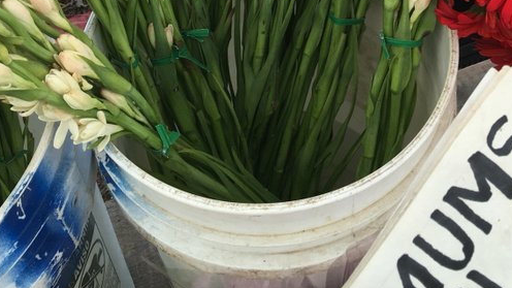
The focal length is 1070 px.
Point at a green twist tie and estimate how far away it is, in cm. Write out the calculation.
Pixel: (177, 57)
Edges: (151, 59), (205, 66)
Span in pixels = sqrt((205 - 151)^2 + (66 - 59)^2) = 54 px
Real span ≈ 4.8 cm
Depth = focal length * real span / span in pixels = 1070 * 4.8 / 54 = 95.1 cm
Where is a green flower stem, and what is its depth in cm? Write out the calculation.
Pixel: (199, 172)
Edges: (106, 117), (276, 199)
Span in pixels = sqrt((276 - 106)^2 + (199 - 117)^2) = 189 px
Real span ≈ 15.9 cm
Depth = focal length * real span / span in pixels = 1070 * 15.9 / 189 = 90.0 cm
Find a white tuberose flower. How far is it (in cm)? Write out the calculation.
Pixel: (70, 90)
Edges: (46, 74), (101, 107)
Span in pixels = sqrt((101 - 46)^2 + (107 - 74)^2) = 64 px
Real span ≈ 4.6 cm
Depth = focal length * real span / span in pixels = 1070 * 4.6 / 64 = 76.9 cm
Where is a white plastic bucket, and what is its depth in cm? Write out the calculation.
Pixel: (285, 228)
Edges: (164, 262), (452, 117)
Span in pixels = sqrt((452 - 164)^2 + (262 - 117)^2) = 322 px
Real span ≈ 26.6 cm
Depth = focal length * real span / span in pixels = 1070 * 26.6 / 322 = 88.4 cm
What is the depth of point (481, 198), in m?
0.769
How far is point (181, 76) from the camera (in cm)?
96.1
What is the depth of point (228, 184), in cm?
92.2
